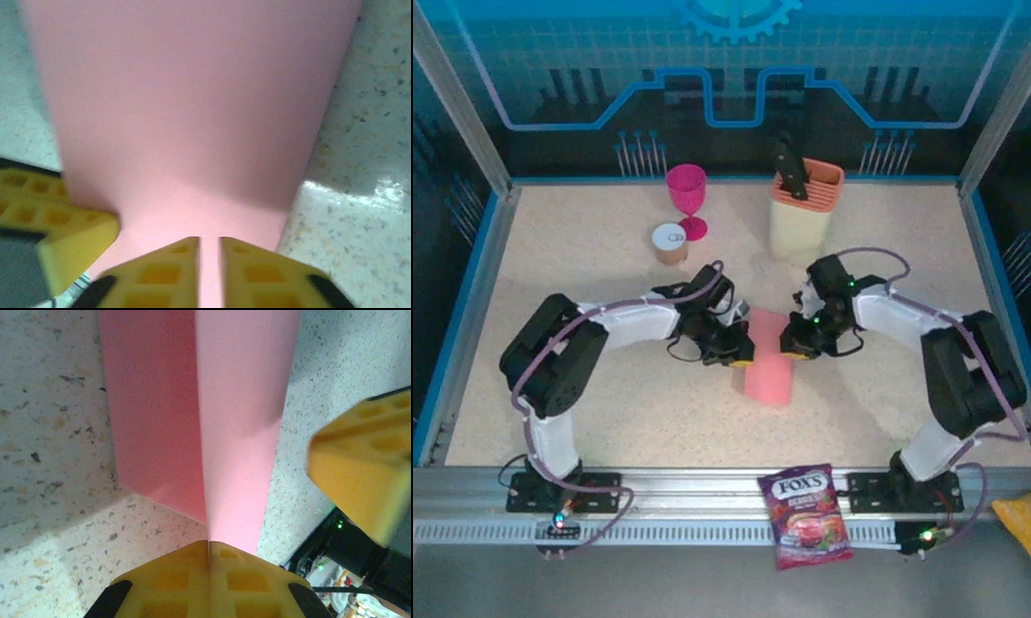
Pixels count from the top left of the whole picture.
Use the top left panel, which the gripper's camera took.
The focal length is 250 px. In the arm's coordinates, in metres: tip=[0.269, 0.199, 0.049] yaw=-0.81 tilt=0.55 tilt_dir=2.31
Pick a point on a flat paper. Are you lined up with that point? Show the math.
Flat paper: pixel (192, 116)
Where the gripper would land: (240, 211)
Offset right in the image ≈ -0.018 m
Offset up in the image ≈ 0.043 m
Image right, in the arm's axes = (cos(yaw), sin(yaw)) = (cos(-0.81), sin(-0.81)) = (0.689, -0.724)
Image up, in the arm's axes = (-sin(yaw), cos(yaw)) = (0.724, 0.689)
Move = offset right · image right + offset up · image up = -0.018 · (0.689, -0.724) + 0.043 · (0.724, 0.689) = (0.019, 0.043) m
New position = tip + move = (0.269, 0.199) + (0.019, 0.043) = (0.288, 0.242) m
Distance to move = √(0.019² + 0.043²) = 0.047 m
Lined up (within 0.02 m)? 0.047 ≥ 0.02, so no
